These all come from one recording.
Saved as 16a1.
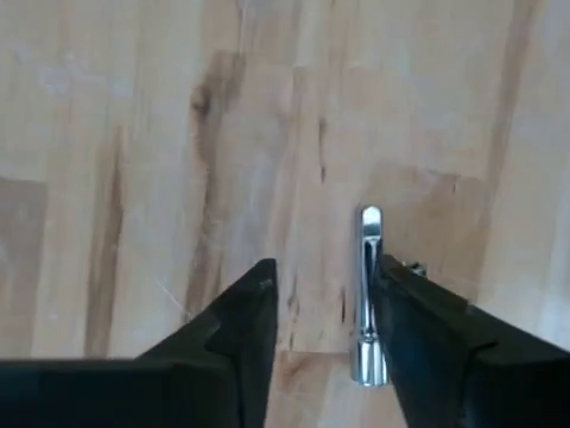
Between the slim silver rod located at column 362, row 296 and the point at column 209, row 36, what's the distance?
11.9 cm.

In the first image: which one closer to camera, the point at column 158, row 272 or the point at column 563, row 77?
The point at column 158, row 272.

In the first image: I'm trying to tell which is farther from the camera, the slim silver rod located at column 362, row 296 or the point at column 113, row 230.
The slim silver rod located at column 362, row 296.

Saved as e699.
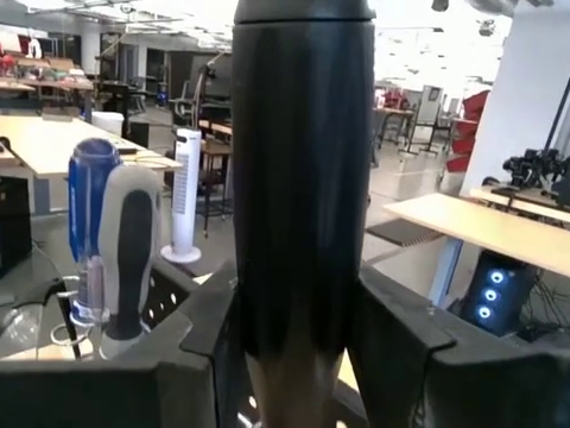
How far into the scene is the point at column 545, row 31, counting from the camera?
430.8 cm.

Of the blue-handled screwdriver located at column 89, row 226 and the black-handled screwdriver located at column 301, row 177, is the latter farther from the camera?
No.

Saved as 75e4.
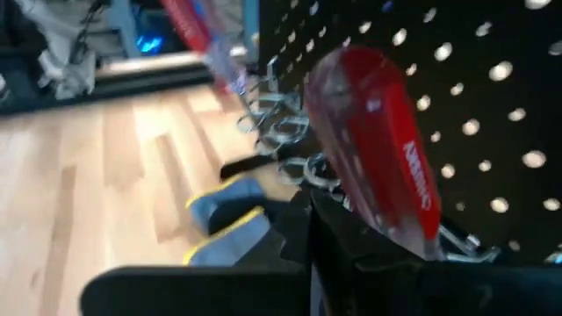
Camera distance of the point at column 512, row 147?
11.3 cm.

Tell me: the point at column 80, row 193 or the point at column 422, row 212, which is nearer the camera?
The point at column 422, row 212.

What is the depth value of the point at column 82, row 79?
46.5 cm.

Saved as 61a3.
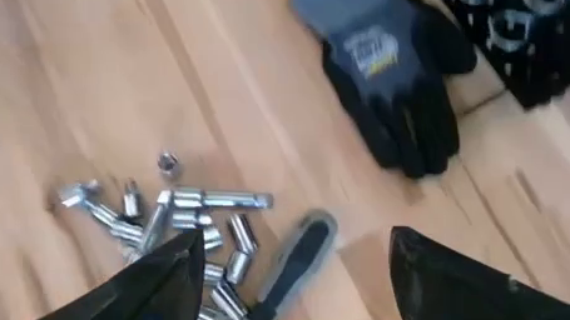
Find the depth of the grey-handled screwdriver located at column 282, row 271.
26.7 cm.

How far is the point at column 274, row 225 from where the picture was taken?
29.9 cm.

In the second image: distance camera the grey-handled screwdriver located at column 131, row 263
18.1 cm.

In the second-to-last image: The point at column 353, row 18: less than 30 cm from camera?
Yes.

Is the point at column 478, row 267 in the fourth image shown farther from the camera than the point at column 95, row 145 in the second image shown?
No.

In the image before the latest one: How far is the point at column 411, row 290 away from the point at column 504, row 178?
10.8 cm.

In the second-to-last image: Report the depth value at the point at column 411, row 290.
4.0 cm.

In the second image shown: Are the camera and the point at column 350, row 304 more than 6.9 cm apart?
Yes.

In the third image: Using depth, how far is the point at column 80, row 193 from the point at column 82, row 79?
25.5 cm.

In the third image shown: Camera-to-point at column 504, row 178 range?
11.8 cm.

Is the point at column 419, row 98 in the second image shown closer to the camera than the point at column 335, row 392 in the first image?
No.

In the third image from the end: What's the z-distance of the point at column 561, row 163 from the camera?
259.8 cm.

